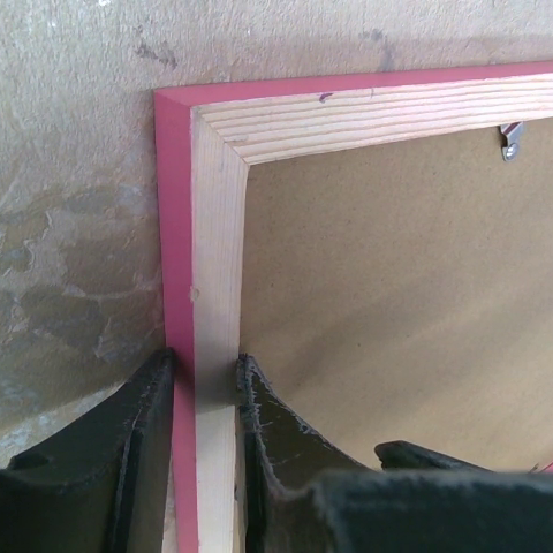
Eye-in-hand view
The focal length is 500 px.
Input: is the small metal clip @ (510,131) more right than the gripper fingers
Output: yes
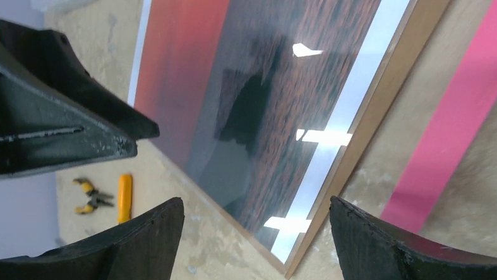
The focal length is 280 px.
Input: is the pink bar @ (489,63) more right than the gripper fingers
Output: yes
